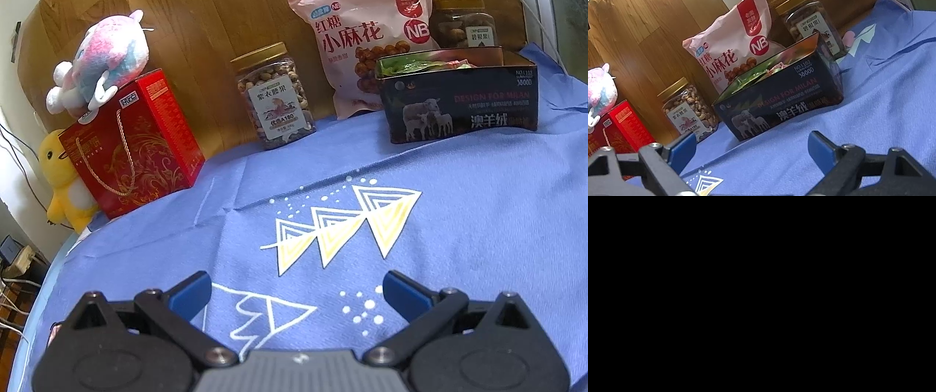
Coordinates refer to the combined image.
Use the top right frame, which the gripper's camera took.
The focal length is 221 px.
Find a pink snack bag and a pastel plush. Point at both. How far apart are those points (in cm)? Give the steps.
Pink snack bag: pixel (733, 49), depth ≈ 47.6 cm
Pastel plush: pixel (593, 97), depth ≈ 45.8 cm
Gap in the image plane ≈ 37.8 cm
Depth gap = 47.6 - 45.8 = 1.8 cm
Total distance = √(gap in the image plane² + depth gap²) = √(37.8² + 1.8²) = 37.8 cm
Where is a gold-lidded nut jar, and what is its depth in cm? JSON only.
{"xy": [688, 108], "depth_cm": 49.7}
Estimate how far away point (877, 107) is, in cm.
21.2
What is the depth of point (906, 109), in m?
0.185
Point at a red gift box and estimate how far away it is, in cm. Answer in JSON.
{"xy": [617, 131], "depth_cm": 48.6}
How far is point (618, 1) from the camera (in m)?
0.520
